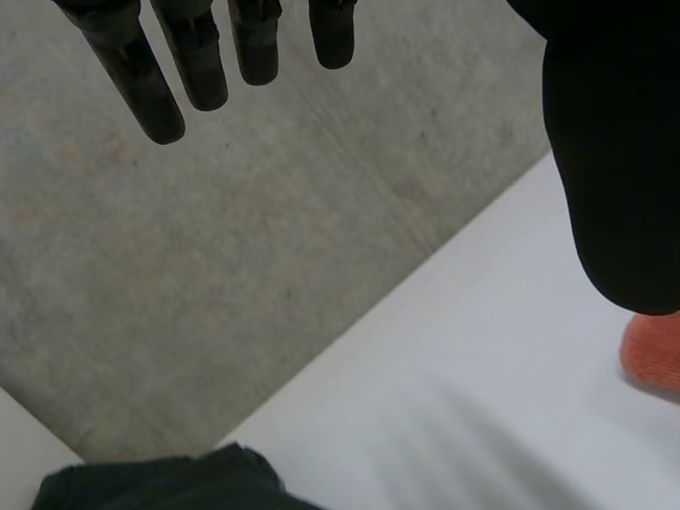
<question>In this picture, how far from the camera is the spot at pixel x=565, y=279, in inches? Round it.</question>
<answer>17</answer>
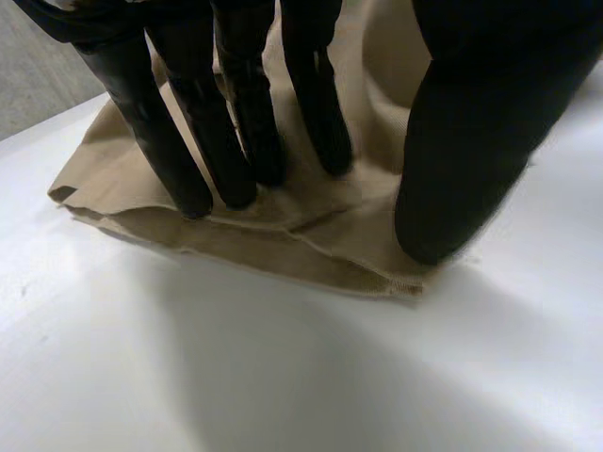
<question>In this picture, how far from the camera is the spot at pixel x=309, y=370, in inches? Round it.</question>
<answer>5</answer>
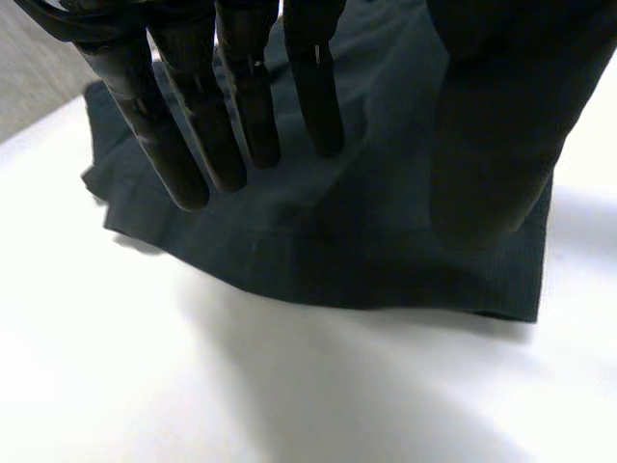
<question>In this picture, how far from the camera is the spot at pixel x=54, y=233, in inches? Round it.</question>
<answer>13</answer>
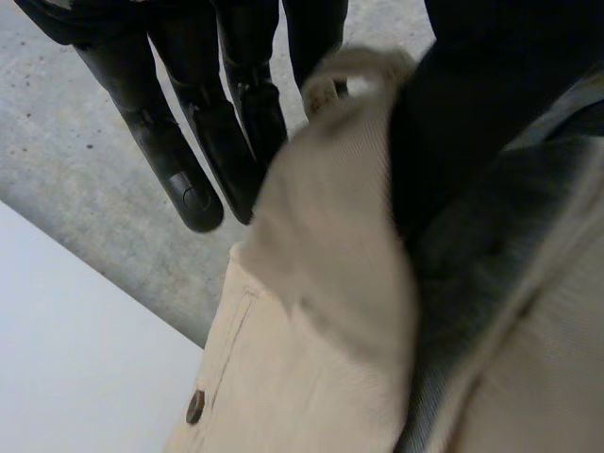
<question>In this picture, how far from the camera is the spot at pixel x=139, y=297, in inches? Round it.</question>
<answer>18</answer>
